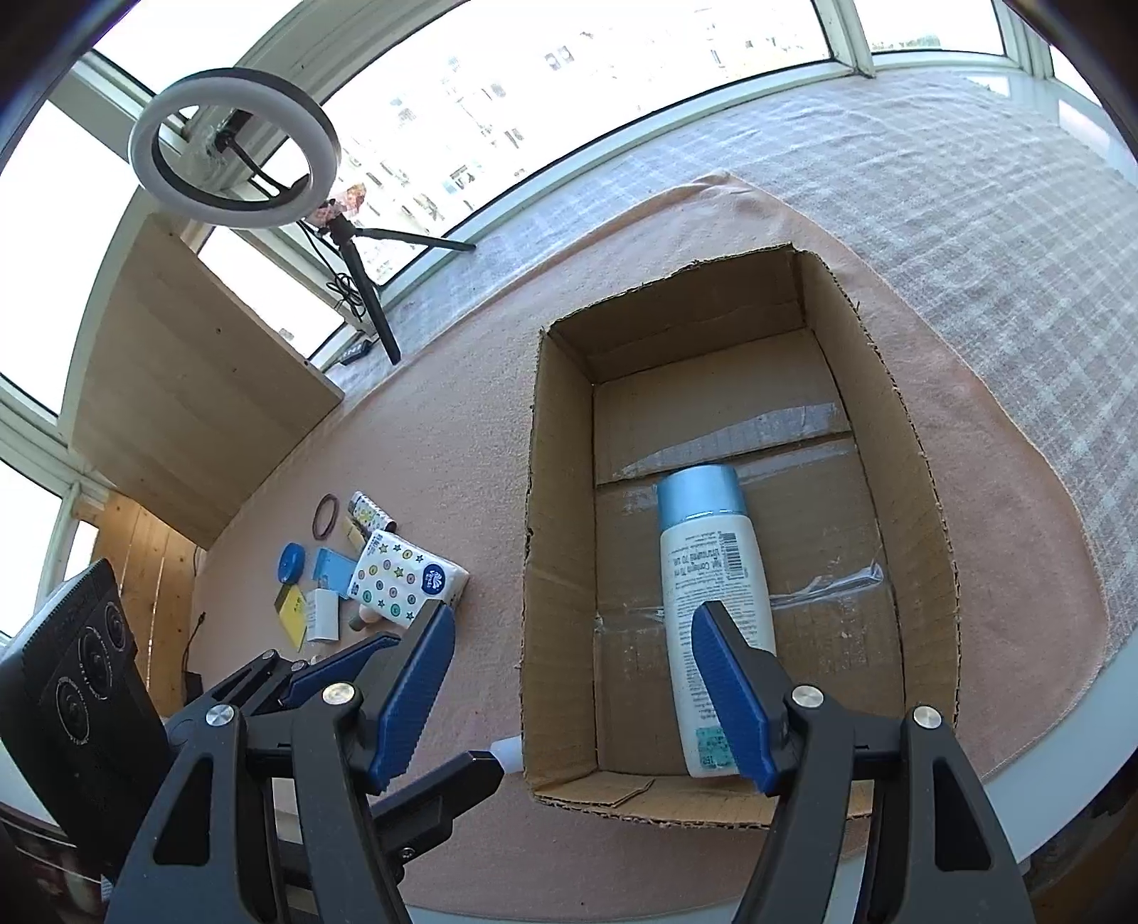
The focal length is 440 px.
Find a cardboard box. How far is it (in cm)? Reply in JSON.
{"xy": [748, 360], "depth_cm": 24.5}
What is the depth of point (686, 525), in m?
0.197
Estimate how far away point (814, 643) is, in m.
0.170
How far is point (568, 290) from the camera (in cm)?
36.8
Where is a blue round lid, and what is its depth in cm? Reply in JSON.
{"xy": [290, 566], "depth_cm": 41.6}
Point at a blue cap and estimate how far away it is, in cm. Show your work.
Pixel: (705, 489)
Endpoints: (658, 503), (739, 487)
Size in the image = sqrt((739 - 658)^2 + (503 - 487)^2) = 83 px
Actual size ≈ 4.1 cm
Depth = focal length * actual size / size in the image = 440 * 4.1 / 83 = 21.7 cm
